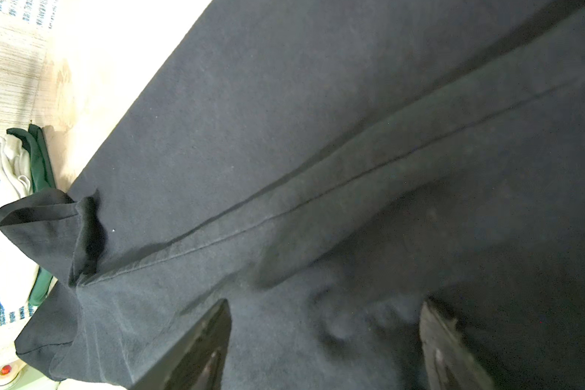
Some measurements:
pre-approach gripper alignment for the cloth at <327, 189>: Right: 0.1in, up: 1.4in
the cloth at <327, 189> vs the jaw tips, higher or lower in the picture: Higher
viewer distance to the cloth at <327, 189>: 4.1in
